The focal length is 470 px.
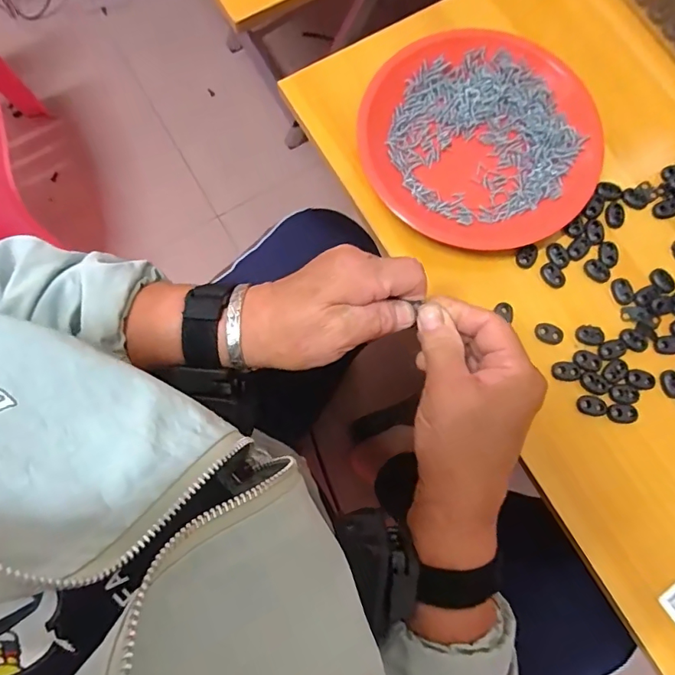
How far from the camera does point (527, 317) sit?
37.8 cm

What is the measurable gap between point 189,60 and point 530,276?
99.9cm

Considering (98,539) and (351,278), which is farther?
(351,278)

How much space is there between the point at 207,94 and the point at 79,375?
3.622ft

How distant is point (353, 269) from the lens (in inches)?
10.58

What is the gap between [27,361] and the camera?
18.4 centimetres

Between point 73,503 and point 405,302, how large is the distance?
0.661 feet

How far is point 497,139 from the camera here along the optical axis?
0.405 meters

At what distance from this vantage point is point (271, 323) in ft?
0.883

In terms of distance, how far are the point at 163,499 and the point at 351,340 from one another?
0.128m

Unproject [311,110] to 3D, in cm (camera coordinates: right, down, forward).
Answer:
(-2.4, -20.9, 43.5)

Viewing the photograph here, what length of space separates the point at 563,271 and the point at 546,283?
1.7 cm

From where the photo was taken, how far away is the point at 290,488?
20.0cm

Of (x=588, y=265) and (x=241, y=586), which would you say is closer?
(x=241, y=586)

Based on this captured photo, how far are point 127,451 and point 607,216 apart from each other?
1.311 feet

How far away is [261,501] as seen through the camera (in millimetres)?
187

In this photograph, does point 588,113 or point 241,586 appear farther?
point 588,113

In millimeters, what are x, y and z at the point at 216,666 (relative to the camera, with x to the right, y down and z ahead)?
(-41, 112, 160)

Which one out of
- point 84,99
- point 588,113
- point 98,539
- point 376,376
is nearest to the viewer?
point 98,539

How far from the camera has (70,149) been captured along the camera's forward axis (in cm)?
97.0

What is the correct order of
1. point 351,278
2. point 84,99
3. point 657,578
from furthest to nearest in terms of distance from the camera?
point 84,99
point 657,578
point 351,278

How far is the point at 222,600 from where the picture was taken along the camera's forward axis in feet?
0.558

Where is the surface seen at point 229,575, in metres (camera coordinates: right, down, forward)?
(-0.040, 0.088, 0.174)
